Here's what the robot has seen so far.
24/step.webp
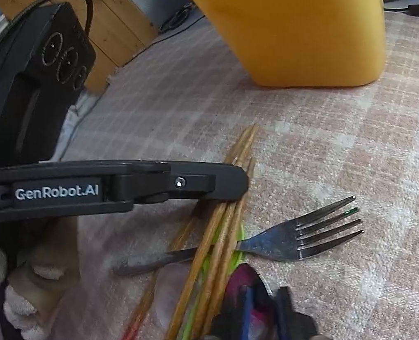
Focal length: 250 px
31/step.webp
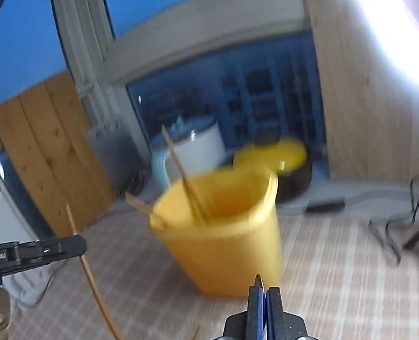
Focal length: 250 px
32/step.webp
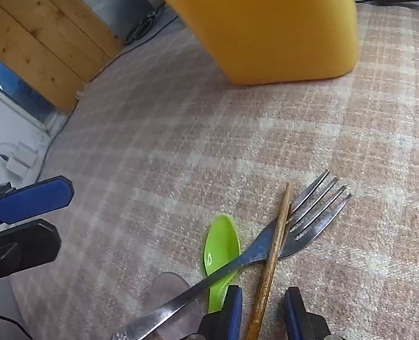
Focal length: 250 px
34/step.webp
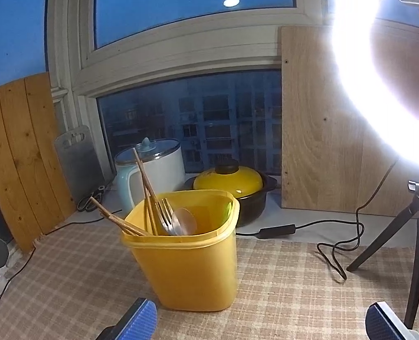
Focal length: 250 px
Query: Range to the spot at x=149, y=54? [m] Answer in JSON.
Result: {"estimate_m": 0.605}
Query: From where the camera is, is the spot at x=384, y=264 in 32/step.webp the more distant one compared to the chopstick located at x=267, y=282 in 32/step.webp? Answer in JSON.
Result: {"estimate": false}
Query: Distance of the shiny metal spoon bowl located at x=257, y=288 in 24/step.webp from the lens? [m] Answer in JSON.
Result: {"estimate_m": 0.111}
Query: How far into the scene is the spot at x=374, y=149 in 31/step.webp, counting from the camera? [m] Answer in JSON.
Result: {"estimate_m": 0.412}
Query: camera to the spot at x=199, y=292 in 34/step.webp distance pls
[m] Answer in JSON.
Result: {"estimate_m": 0.296}
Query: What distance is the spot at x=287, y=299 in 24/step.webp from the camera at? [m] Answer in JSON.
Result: {"estimate_m": 0.092}
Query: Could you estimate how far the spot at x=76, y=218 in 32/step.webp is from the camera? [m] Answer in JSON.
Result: {"estimate_m": 0.263}
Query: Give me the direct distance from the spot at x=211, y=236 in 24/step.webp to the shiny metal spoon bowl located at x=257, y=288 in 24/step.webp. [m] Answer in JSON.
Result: {"estimate_m": 0.041}
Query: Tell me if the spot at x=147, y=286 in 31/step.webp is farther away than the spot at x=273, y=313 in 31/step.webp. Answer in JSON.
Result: {"estimate": true}
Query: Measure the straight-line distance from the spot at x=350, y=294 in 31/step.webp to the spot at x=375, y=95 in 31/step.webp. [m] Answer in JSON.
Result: {"estimate_m": 0.349}
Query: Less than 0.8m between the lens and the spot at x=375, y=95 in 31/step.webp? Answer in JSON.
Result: {"estimate": true}
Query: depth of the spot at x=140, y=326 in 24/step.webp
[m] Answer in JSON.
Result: {"estimate_m": 0.151}
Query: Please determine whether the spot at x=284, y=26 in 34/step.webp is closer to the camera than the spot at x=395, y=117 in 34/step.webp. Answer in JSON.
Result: {"estimate": false}
